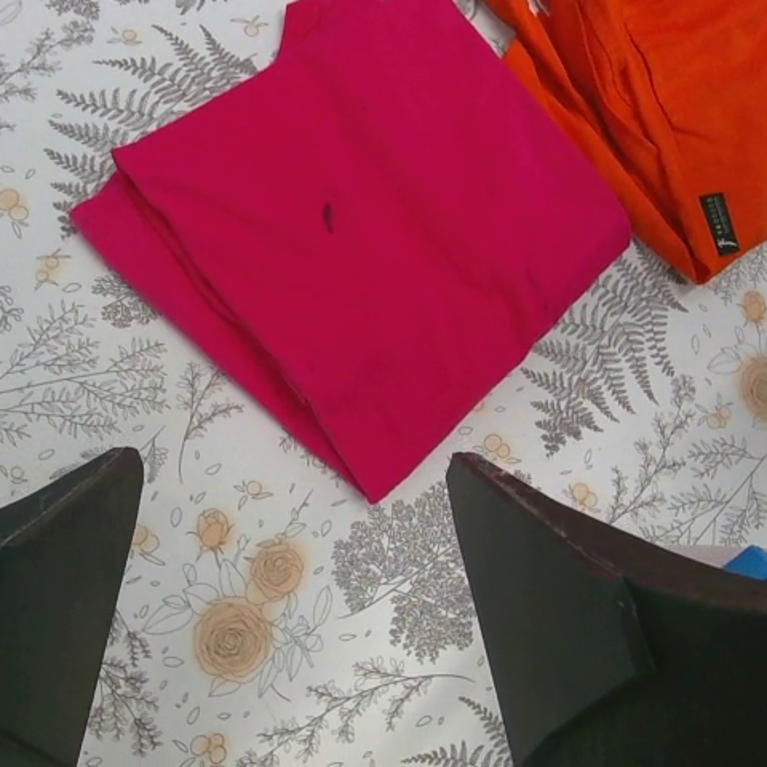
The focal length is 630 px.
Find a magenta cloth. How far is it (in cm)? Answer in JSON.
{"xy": [366, 227], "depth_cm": 34.7}
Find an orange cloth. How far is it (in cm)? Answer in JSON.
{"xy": [689, 99], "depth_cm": 38.4}
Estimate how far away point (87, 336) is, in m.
0.332
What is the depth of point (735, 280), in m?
0.408
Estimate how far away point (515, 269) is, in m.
0.358
